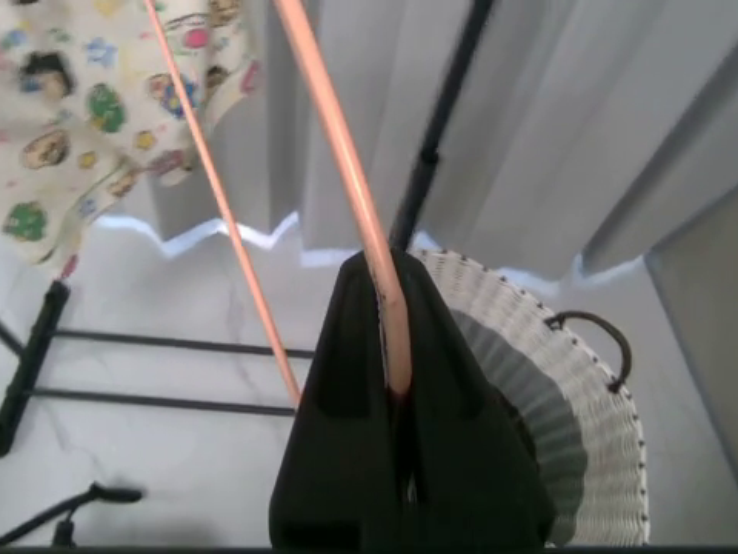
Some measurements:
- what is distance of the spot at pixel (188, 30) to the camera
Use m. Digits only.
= 0.519
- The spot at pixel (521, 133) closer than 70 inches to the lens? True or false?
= true
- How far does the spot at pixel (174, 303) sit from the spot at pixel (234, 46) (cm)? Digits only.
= 75.3
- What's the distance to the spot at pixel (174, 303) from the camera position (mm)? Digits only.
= 1173
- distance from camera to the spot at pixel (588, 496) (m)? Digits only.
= 0.794
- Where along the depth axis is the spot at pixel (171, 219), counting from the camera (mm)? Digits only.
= 1228
